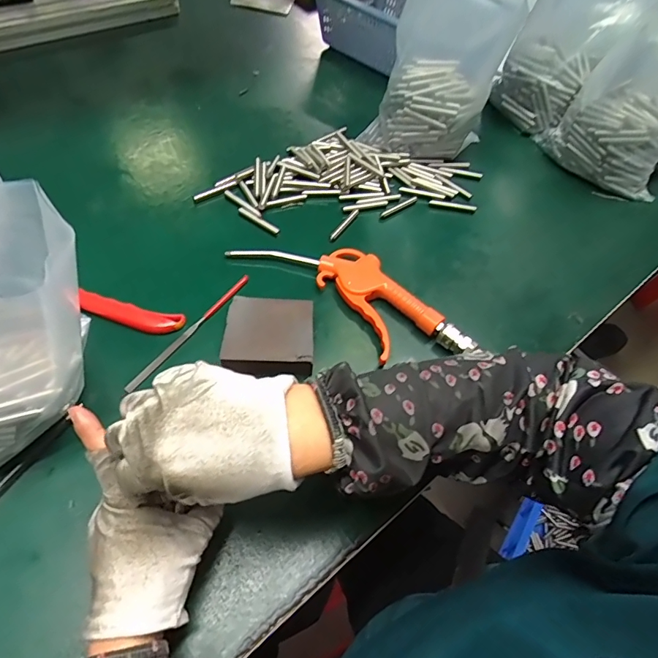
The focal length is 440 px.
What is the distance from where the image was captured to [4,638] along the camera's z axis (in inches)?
11.18

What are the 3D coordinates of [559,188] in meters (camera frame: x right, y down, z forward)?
(0.333, -0.203, 0.634)

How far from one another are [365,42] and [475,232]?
15.80 inches

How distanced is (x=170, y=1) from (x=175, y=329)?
2.341 feet

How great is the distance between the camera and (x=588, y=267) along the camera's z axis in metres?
0.58

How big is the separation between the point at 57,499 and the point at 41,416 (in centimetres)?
6.8

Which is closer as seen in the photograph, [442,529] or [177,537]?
[177,537]

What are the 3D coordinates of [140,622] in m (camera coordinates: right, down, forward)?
(-0.106, 0.165, 0.247)

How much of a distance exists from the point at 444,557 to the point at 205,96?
710 mm

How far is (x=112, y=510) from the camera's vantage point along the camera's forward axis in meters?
0.27

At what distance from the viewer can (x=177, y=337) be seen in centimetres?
41.9

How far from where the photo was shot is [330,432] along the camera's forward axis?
243mm

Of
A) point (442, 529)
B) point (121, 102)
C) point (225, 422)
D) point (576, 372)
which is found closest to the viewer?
point (225, 422)

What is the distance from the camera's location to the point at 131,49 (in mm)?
760

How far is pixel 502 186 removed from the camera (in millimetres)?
684

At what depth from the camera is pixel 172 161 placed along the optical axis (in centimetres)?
56.3

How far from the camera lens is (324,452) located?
24.3 cm

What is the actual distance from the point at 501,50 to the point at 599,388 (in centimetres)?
45.8

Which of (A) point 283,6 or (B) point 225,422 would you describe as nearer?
(B) point 225,422

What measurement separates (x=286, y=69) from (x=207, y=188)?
0.34 meters

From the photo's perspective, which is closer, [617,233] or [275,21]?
[617,233]

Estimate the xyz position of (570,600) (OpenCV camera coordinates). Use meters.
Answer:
(0.122, 0.138, 0.223)

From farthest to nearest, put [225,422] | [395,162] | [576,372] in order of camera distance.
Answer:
[395,162] > [576,372] > [225,422]
